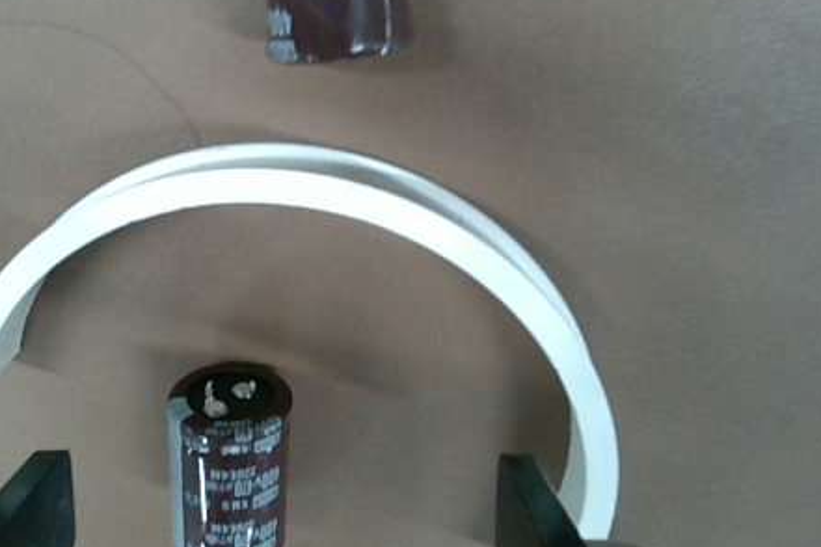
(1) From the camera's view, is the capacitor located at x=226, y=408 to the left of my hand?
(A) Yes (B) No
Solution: A
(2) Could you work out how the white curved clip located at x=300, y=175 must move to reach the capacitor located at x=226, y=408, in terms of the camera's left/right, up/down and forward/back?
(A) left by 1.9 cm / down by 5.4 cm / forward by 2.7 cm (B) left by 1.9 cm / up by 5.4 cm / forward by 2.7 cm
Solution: A
